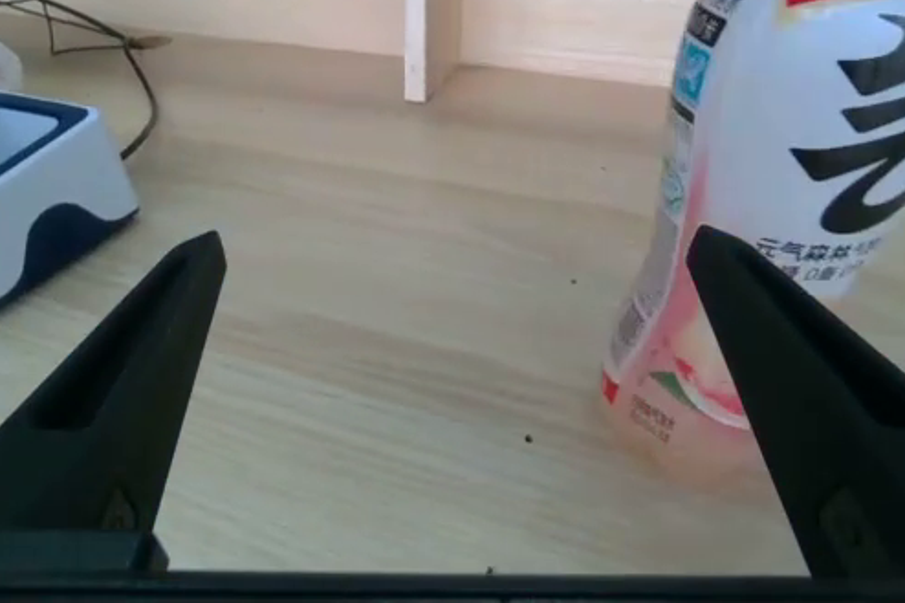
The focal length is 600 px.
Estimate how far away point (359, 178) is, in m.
0.401
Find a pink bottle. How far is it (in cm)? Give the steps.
Location: (777, 200)
Endpoints: (671, 96), (885, 237)
Size in pixels = √((885 - 671)² + (237 - 96)²) = 256 px
Actual size ≈ 6.3 cm
Depth = focal length × actual size / size in pixels = 600 × 6.3 / 256 = 14.8 cm
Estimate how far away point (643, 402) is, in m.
0.204
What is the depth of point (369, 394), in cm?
25.6
